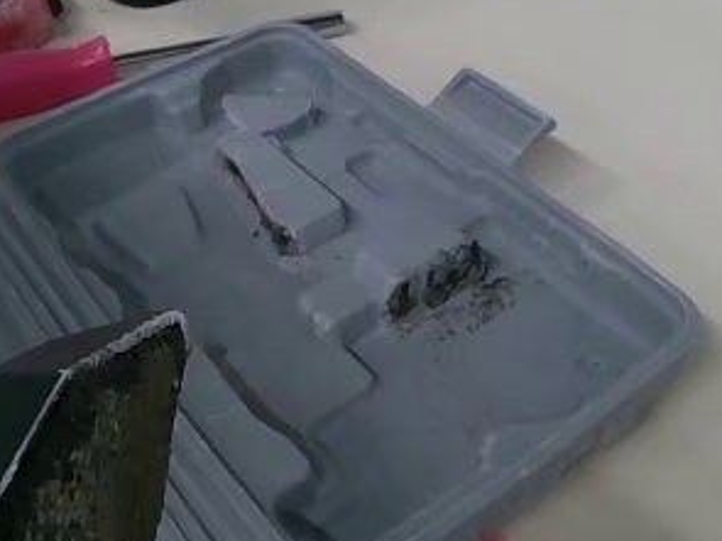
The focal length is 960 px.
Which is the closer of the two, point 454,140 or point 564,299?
point 564,299

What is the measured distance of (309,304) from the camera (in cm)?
25.3

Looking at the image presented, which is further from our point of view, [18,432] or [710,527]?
[710,527]

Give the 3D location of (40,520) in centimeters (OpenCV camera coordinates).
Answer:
(-2.3, 1.8, 6.9)

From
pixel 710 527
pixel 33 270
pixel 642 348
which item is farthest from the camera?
pixel 33 270

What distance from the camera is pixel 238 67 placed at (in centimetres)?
33.3

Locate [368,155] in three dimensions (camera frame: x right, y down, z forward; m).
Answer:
(0.002, -0.036, 0.297)

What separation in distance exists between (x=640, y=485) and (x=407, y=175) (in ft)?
0.39

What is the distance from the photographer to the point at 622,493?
8.38 inches

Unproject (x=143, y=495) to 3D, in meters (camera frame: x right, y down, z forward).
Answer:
(-0.020, 0.021, 0.090)

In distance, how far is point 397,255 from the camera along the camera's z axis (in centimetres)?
25.7

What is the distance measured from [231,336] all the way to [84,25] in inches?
7.64

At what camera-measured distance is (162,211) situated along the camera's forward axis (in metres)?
0.29

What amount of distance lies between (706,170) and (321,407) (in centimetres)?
13.9

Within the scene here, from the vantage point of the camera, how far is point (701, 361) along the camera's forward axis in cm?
23.3

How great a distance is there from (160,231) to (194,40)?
11.2cm

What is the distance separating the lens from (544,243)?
0.26m

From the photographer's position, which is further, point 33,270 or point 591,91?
point 591,91

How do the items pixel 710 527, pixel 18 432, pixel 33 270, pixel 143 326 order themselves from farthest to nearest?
pixel 33 270
pixel 710 527
pixel 143 326
pixel 18 432

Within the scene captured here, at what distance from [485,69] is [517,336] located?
0.12 m

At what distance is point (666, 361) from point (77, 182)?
0.625 ft

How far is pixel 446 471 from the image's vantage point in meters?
0.22

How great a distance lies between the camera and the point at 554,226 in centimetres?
25.9
